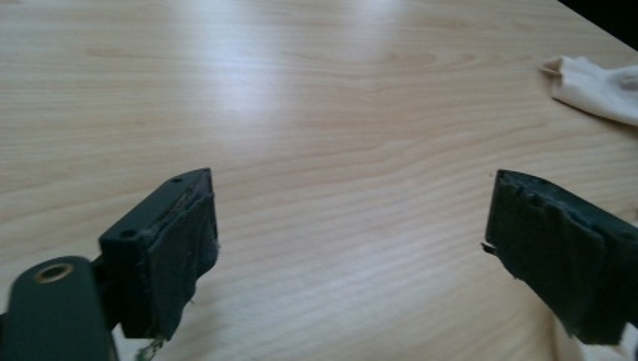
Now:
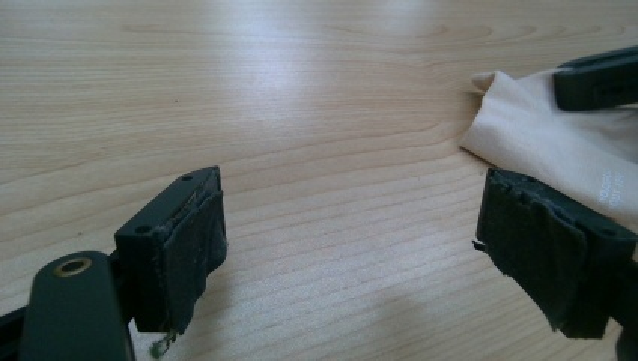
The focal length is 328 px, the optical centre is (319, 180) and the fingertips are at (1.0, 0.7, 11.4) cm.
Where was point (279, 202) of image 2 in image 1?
[237, 216]
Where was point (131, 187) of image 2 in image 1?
[95, 204]
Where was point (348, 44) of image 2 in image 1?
[304, 69]
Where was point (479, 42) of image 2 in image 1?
[424, 69]
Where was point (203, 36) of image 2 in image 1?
[167, 61]
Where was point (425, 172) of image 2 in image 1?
[370, 187]
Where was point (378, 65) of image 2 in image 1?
[331, 89]
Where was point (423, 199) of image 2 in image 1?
[368, 211]
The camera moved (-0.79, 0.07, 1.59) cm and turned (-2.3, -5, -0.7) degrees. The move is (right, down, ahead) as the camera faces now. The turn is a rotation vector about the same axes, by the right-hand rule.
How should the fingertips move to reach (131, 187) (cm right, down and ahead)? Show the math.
Same point in image 1: (95, 204)
Lens distortion: small
Without the rotation = (95, 204) rotated by (2.3, 5, 0.7) degrees = (135, 187)
Disparity in x = 135 − 131 = 4 px, too small to triangulate
Estimated depth ≈ 12.0 cm
Right of the camera = (x − centre x) × depth / focal length = (131 − 319) × 12.0 / 328 = -6.9 cm
Down from the camera = (y − centre y) × depth / focal length = (187 − 180) × 12.0 / 328 = 0.3 cm
Offset = (right, down, depth) − fingertips = (-6.9, 0.3, 12.0) − (1.0, 0.7, 11.4) = (-7.9, -0.4, 0.6) cm
If I closed now, would that point be between the fingertips? no
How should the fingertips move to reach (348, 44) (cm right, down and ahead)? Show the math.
Same point in image 1: (304, 69)
Lens distortion: small
Without the rotation = (304, 69) rotated by (2.3, 5, 0.7) degrees = (334, 54)
Disparity in x = 334 − 348 = -14 px
Pixels from centre = 334 − 319 = 15 px
Depth = (focal length × move right − pixels from centre × move ahead) / disparity = (328 × (-0.79) − 15 × 1.59) / (-14) = (-259.12 − 23.85) / (-14) = -282.97 / (-14) = 20.2 cm
Right of the camera = (x − centre x) × depth / focal length = (348 − 319) × 20.2 / 328 = 1.8 cm
Down from the camera = (y − centre y) × depth / focal length = (44 − 180) × 20.2 / 328 = -8.4 cm
Offset = (right, down, depth) − fingertips = (1.8, -8.4, 20.2) − (1.0, 0.7, 11.4) = (0.8, -9.1, 8.8) cm
If I closed now, would that point be between the fingertips? no
